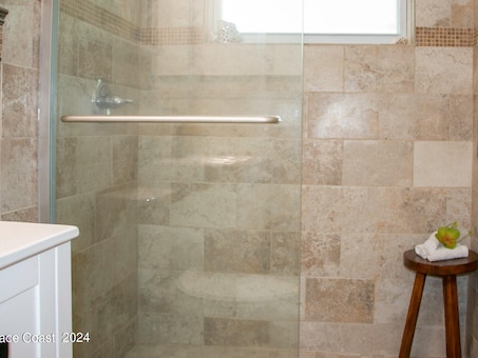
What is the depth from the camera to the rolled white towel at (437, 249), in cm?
176.4
